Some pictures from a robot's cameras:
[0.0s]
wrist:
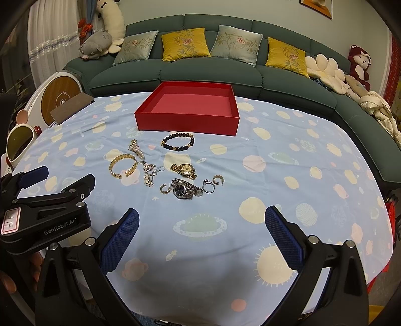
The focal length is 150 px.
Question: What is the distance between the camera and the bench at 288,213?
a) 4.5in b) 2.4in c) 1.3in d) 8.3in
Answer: d) 8.3in

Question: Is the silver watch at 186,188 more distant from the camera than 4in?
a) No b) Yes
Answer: b) Yes

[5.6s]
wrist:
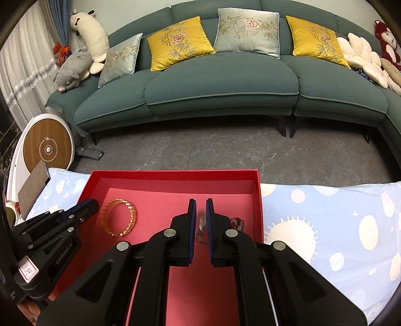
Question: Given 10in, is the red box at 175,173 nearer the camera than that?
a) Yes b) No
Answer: a) Yes

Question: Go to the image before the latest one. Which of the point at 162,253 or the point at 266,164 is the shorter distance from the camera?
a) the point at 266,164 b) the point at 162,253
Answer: b) the point at 162,253

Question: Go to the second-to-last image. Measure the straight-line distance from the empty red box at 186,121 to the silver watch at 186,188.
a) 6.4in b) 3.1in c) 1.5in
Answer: a) 6.4in

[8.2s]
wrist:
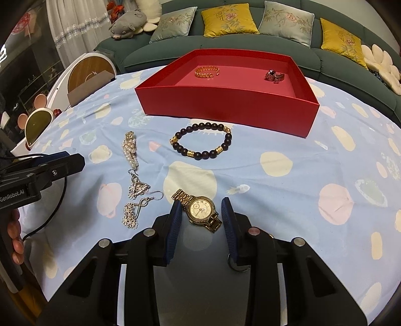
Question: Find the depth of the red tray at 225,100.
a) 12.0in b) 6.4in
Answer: b) 6.4in

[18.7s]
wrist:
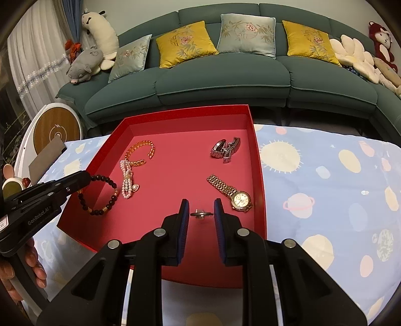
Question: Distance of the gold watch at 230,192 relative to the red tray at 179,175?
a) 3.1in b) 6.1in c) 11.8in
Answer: a) 3.1in

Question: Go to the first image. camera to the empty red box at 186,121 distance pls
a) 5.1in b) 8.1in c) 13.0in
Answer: c) 13.0in

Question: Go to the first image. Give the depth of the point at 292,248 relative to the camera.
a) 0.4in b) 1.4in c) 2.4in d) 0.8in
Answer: c) 2.4in

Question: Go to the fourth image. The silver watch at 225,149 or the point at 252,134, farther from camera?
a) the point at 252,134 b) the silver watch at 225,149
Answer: b) the silver watch at 225,149

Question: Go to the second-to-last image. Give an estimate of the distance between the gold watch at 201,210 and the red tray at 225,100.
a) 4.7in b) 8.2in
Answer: a) 4.7in

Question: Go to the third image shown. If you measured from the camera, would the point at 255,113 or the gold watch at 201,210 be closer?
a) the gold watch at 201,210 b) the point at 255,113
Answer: a) the gold watch at 201,210

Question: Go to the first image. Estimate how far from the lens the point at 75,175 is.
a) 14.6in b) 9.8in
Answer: b) 9.8in

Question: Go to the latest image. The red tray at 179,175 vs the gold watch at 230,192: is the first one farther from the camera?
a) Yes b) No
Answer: a) Yes

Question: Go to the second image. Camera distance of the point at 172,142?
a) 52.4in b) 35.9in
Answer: b) 35.9in

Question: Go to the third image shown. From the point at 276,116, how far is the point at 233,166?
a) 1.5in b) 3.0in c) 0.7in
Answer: b) 3.0in

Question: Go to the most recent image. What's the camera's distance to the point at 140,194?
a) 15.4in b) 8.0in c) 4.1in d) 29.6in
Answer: b) 8.0in

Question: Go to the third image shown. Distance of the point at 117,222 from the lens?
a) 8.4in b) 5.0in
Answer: b) 5.0in

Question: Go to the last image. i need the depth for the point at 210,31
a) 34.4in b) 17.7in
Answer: a) 34.4in

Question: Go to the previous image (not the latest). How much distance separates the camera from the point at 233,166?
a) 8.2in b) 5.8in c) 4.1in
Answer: b) 5.8in

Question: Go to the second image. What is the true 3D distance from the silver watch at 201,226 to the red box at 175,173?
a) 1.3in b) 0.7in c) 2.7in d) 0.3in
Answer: c) 2.7in

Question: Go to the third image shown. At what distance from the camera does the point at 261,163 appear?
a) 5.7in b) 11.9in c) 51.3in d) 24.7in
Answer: a) 5.7in

